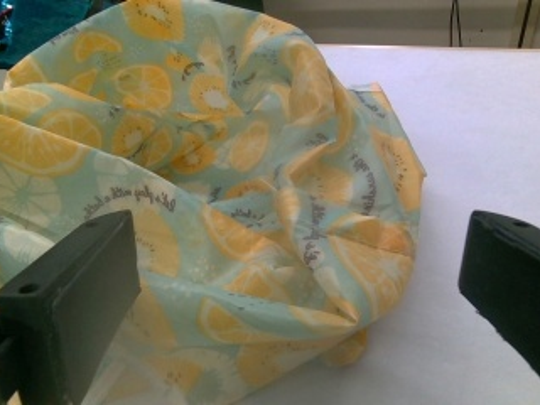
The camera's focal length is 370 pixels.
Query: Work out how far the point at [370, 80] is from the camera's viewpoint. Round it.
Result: 42 cm
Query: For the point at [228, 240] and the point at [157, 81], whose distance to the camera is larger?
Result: the point at [157, 81]
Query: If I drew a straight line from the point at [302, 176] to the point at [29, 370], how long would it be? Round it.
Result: 12 cm
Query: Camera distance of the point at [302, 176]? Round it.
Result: 16 cm
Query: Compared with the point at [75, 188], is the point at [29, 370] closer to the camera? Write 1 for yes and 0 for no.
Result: 1
